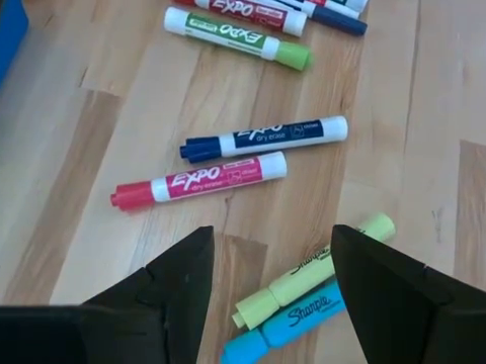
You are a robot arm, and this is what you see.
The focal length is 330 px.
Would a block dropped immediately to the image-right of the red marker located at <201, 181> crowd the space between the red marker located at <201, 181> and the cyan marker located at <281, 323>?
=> yes
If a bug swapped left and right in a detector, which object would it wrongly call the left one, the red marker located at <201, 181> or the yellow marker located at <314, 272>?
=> the yellow marker
